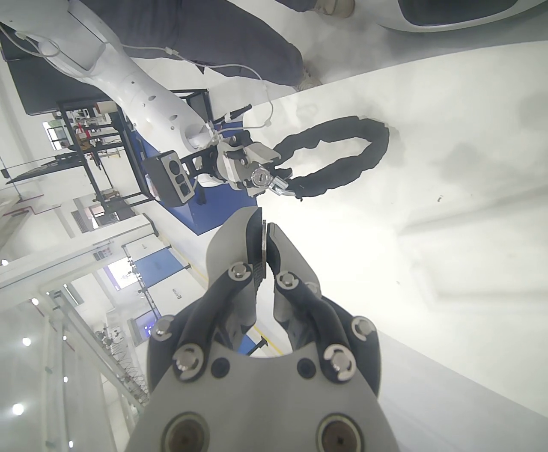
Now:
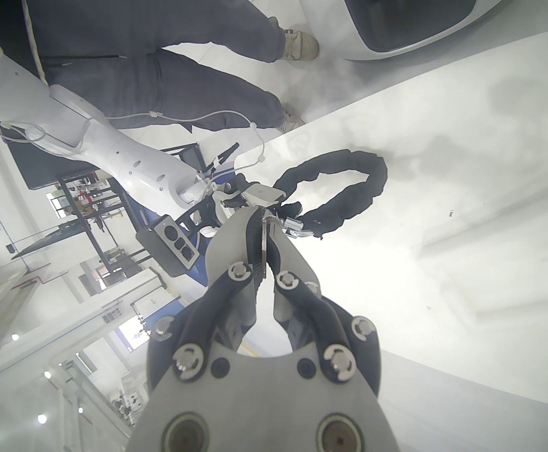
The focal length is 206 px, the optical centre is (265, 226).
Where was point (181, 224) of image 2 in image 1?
[184, 164]
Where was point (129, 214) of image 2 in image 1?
[128, 154]
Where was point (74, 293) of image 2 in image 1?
[66, 227]
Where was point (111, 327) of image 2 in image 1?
[100, 265]
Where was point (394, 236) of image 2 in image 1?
[382, 212]
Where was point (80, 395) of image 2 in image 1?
[66, 323]
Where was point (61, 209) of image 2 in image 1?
[57, 140]
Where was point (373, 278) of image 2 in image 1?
[354, 249]
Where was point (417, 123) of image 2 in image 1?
[429, 103]
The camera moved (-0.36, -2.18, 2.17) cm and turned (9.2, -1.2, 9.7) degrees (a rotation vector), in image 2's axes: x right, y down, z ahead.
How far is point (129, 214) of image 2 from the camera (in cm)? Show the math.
In image 1: (128, 154)
Lens distortion: small
Corrected for the turn = (128, 154) rotated by (-9.2, 1.2, -9.7) degrees = (131, 212)
Parallax in x = 131 − 129 = 2 px, too small to triangulate
Depth ≈ 180.4 cm
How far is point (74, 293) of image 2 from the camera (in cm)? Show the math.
In image 1: (66, 227)
Lens distortion: too large to triangulate
Depth ≈ 541.5 cm
